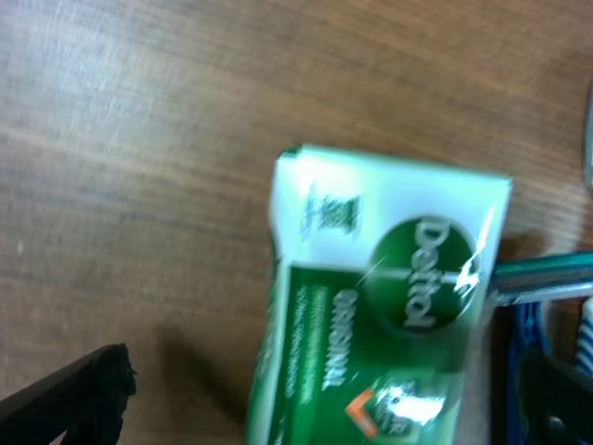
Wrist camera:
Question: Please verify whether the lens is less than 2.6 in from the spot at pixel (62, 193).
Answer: nope

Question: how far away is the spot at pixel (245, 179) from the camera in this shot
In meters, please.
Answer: approx. 0.114 m

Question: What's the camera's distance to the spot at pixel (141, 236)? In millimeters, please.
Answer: approx. 115 mm

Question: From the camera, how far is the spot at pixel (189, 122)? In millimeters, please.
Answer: approx. 111 mm

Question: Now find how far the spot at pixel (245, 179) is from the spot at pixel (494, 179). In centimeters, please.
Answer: approx. 6.5 cm

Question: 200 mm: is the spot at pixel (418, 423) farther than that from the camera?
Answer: nope

